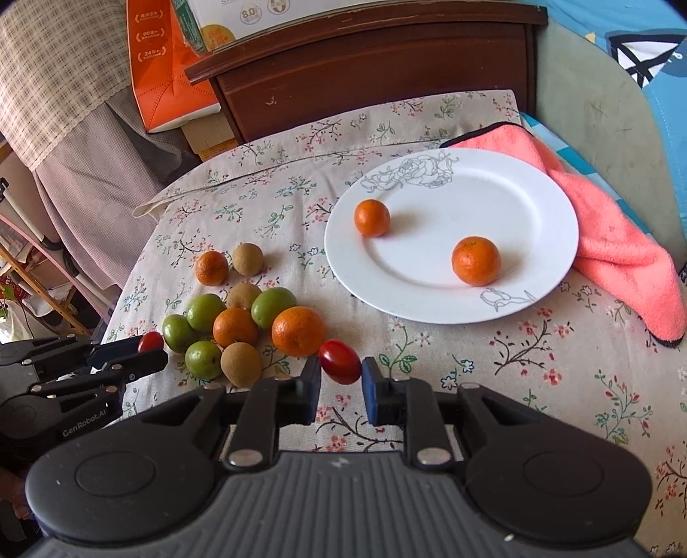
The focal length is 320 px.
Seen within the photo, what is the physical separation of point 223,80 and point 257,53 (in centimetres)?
6.8

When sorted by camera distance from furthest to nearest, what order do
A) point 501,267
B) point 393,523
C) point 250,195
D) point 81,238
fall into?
point 81,238 > point 250,195 > point 501,267 > point 393,523

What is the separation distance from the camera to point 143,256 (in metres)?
0.352

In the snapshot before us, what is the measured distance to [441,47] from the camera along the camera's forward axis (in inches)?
12.03

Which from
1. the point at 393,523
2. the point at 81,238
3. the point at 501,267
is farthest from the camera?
the point at 81,238

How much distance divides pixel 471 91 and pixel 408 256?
299mm

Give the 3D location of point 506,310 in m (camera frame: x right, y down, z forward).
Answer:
(0.096, 0.012, 0.166)

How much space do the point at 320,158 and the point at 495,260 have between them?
0.916 feet

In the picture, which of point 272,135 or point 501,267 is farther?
point 272,135

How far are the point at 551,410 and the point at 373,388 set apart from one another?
4.75 inches

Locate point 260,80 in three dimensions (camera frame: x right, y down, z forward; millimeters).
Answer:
(-104, -276, 348)

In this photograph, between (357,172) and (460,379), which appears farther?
(357,172)

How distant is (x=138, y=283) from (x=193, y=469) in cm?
34.0

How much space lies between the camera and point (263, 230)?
1.013ft

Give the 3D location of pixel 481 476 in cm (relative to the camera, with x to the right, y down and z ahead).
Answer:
(2.7, 3.5, 4.8)

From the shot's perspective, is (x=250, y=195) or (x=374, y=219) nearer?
(x=374, y=219)

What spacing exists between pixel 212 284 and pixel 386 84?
1.074 ft

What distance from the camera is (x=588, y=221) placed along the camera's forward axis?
186 mm

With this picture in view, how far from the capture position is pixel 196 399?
81 mm

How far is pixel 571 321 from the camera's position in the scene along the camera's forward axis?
0.168 metres

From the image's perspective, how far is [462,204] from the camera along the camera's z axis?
248 mm

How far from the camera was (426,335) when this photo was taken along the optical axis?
0.626 feet

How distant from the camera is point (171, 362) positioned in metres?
0.231
